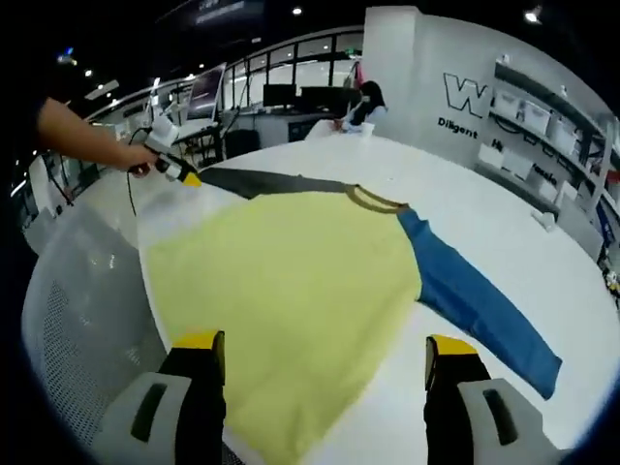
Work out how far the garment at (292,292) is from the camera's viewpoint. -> It's roughly 23.2 cm from the lens.
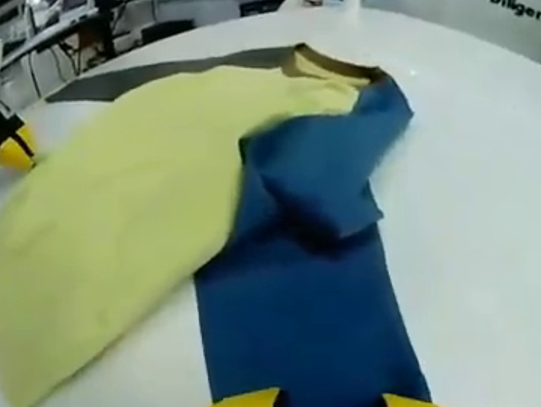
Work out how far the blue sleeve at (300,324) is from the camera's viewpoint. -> It's roughly 13.4 cm from the lens.
